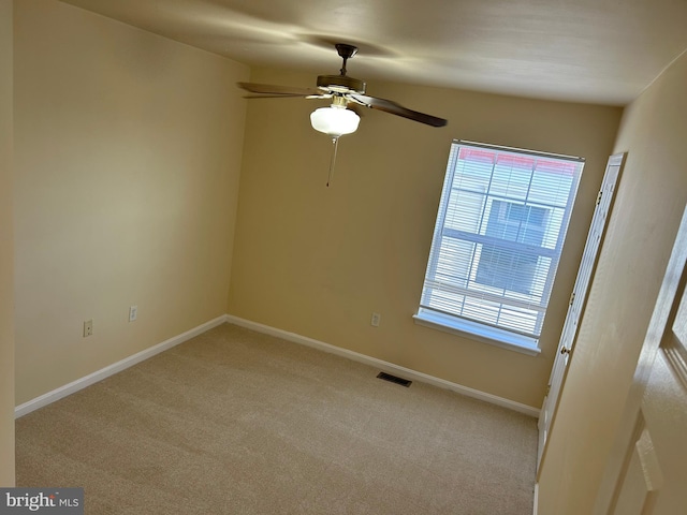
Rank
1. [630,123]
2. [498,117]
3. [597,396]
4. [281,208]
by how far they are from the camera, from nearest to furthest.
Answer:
1. [597,396]
2. [630,123]
3. [498,117]
4. [281,208]

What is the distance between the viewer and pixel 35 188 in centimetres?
273

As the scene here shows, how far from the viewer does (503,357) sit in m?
3.96

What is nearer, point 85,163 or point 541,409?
point 85,163

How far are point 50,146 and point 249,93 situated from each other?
6.52ft

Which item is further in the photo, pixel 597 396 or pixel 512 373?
pixel 512 373

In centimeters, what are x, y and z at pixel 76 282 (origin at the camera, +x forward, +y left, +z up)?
(316, 175, -17)

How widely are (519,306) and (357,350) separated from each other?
1.47 metres

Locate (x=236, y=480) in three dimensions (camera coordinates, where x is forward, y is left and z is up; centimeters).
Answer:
(271, 60, -125)

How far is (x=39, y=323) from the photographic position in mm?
2969

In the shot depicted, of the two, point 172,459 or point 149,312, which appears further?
point 149,312

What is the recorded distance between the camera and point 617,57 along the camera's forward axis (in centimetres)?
195

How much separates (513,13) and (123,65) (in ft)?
8.27

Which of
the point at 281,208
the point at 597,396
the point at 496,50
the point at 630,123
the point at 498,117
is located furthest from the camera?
the point at 281,208

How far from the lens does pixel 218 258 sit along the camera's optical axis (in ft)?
15.0

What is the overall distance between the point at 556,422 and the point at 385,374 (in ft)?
5.82

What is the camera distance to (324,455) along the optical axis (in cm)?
304

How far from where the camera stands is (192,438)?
3014mm

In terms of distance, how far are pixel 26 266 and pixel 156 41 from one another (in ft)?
5.57

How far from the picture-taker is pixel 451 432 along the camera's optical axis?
3506mm

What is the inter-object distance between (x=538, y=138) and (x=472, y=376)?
6.49 feet

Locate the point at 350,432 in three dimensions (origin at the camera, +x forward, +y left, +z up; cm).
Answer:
(333, -5, -121)

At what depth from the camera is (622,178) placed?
2.57 metres
